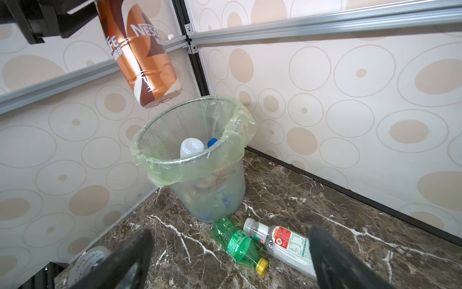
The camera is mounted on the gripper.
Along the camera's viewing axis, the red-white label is 38.2 cm out.
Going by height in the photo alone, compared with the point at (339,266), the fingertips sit higher.
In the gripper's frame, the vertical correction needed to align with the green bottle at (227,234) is 28.9 cm down.
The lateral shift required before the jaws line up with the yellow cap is 7.1 cm right.
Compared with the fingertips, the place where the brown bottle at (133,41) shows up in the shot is higher.
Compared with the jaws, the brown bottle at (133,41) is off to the left.
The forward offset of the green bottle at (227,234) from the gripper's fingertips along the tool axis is 21.0 cm.
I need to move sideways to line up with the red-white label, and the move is 12.0 cm right.
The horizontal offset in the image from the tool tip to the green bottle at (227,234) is 1.0 cm left.
